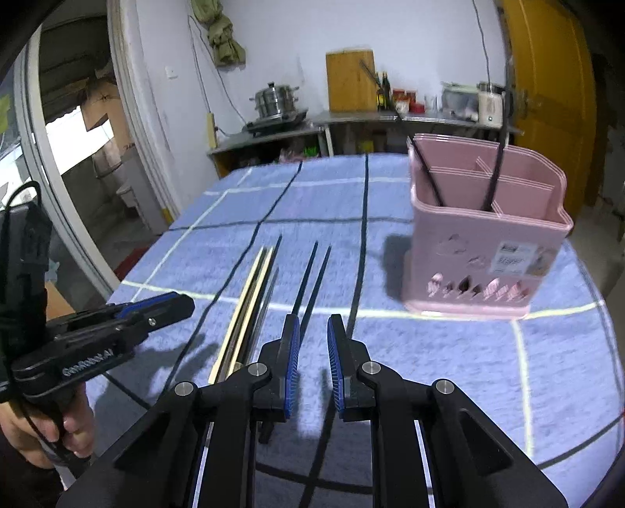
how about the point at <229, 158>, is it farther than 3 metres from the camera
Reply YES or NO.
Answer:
NO
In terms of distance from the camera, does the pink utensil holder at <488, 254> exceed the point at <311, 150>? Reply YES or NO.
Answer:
NO
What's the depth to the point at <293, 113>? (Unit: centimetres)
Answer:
Roughly 117.2 centimetres
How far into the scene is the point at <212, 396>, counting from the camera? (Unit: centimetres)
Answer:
Roughly 6.5 centimetres
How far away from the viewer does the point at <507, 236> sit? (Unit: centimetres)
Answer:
Roughly 12.9 centimetres
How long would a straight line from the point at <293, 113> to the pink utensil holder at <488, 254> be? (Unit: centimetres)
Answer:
Roughly 134.8 centimetres
